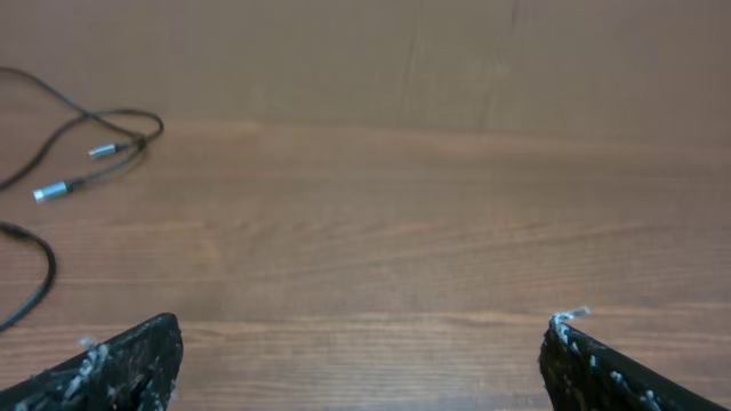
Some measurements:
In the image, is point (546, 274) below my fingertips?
no

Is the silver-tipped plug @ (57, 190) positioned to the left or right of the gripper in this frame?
left

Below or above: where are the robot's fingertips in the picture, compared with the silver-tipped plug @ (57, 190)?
below

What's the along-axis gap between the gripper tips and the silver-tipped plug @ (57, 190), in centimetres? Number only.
27.7

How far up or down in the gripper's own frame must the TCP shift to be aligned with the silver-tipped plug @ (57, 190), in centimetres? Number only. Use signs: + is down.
8.0

